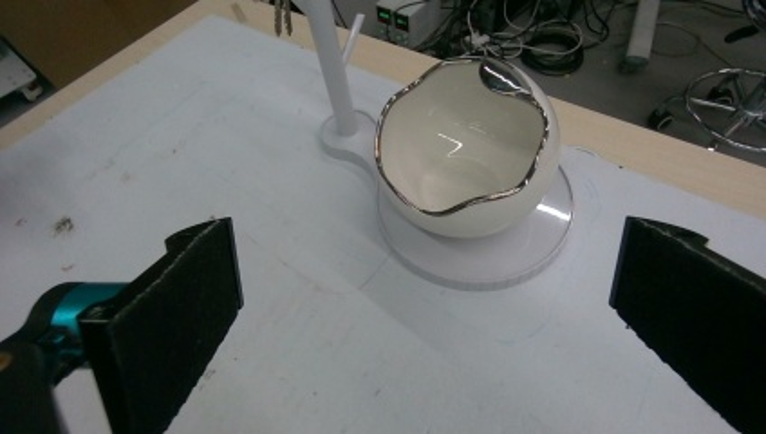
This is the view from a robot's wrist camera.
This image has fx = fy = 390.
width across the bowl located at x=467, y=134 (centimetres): 12.2
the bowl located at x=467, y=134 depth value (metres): 0.339
